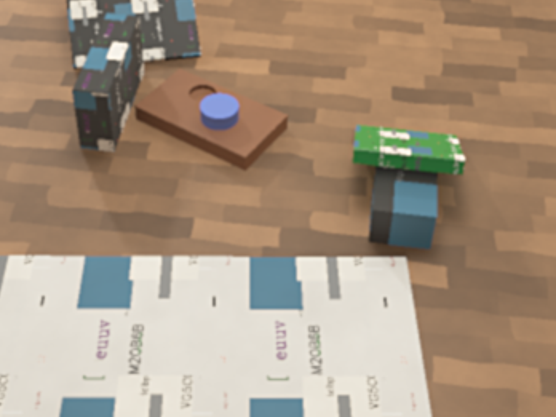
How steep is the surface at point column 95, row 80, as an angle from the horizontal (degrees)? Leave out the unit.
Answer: 0
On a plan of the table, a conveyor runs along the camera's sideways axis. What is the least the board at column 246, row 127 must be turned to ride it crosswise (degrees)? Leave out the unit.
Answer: 59
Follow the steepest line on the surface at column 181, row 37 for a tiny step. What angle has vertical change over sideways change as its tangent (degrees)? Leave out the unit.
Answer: 29
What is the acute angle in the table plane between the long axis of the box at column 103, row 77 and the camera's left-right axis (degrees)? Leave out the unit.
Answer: 83
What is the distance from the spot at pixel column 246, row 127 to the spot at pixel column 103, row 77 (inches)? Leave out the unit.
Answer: 5
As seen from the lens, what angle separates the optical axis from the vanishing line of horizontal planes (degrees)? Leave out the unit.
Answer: 46
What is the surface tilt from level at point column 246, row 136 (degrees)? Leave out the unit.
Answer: 0
